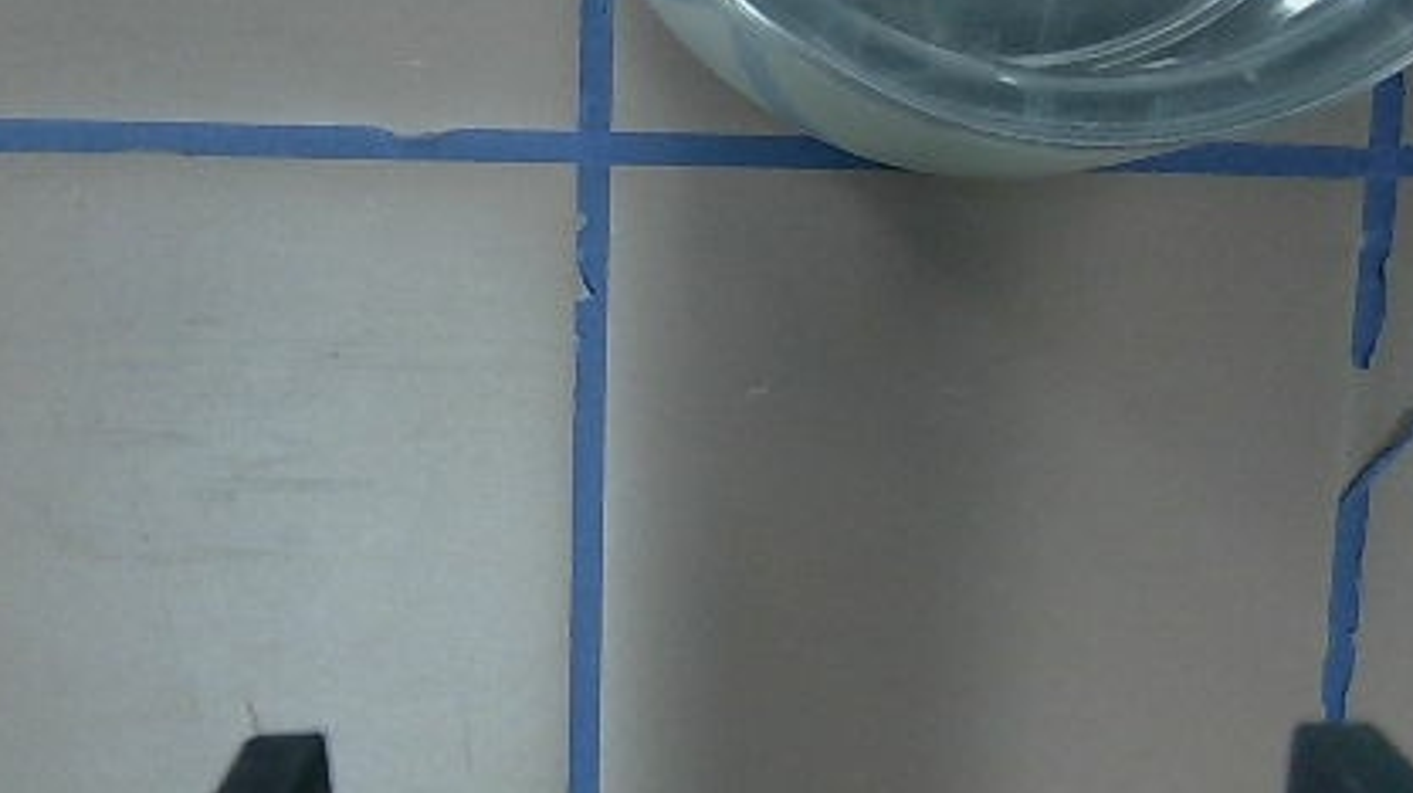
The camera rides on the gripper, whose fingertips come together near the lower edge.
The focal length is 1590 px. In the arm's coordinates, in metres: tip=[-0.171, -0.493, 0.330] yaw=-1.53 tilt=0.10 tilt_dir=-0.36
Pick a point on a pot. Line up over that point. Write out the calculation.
Pot: at (869, 89)
Where the gripper would land: (714, 390)
Gap right in the image ≈ 0.031 m
Gap up in the image ≈ 0.082 m
Image right, in the arm's axes = (cos(yaw), sin(yaw)) = (cos(-1.53), sin(-1.53)) = (0.041, -0.999)
Image up, in the arm's axes = (-sin(yaw), cos(yaw)) = (0.999, 0.041)
Move = gap right * image right + gap up * image up = 0.031 * (0.041, -0.999) + 0.082 * (0.999, 0.041) = (0.083, -0.028) m
Target = tip + move = (-0.171, -0.493) + (0.083, -0.028) = (-0.088, -0.521) m
Length of the move = sqrt(0.083^2 + (-0.028)^2) = 0.088 m
Already lined up (within 0.02 m)? 0.088 >= 0.02, so no
